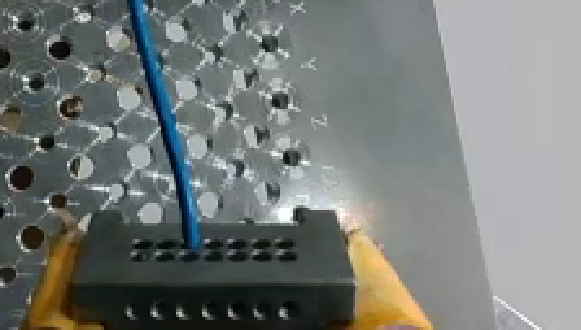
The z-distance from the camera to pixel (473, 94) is 298 mm.
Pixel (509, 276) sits 304 mm from the camera.
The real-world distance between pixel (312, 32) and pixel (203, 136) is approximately 53 mm.
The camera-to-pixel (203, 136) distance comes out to 262 mm.
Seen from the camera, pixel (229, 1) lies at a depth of 266 mm.
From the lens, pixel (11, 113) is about 247 mm away.
